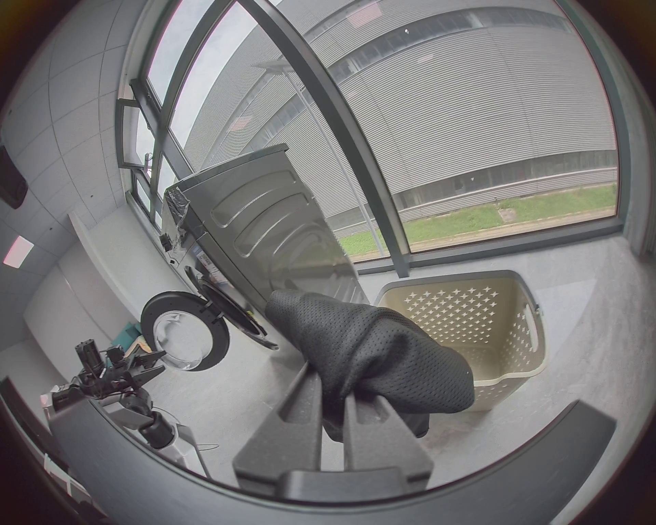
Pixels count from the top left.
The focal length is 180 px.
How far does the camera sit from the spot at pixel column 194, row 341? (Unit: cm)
Approximately 64.9 centimetres
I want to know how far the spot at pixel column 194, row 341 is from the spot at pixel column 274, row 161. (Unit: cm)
Approximately 82.1 centimetres
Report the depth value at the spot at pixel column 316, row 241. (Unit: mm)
Approximately 567 millimetres
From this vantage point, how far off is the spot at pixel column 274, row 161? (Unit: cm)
Approximately 46.7 centimetres
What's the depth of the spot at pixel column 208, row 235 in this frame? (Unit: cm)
Approximately 31.6 centimetres
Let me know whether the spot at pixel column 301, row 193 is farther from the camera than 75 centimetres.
No
